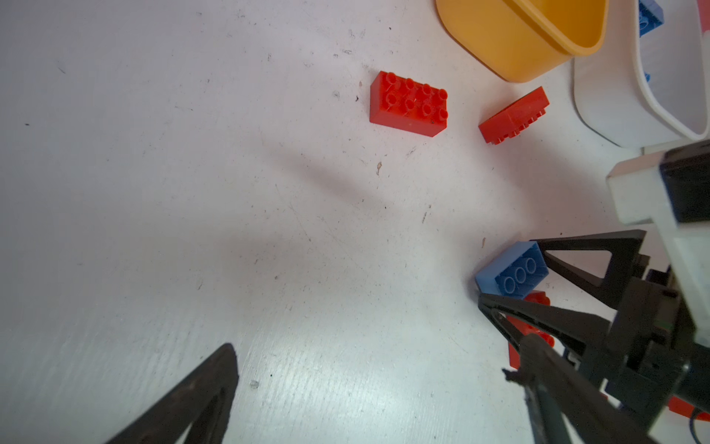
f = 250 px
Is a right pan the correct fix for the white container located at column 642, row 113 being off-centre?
yes
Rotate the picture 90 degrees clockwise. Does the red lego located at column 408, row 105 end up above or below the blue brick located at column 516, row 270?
above
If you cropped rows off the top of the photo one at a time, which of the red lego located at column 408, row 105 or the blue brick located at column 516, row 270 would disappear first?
the red lego
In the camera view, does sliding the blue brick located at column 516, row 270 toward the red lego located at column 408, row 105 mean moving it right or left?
left
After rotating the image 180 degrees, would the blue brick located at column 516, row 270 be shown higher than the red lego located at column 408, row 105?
yes
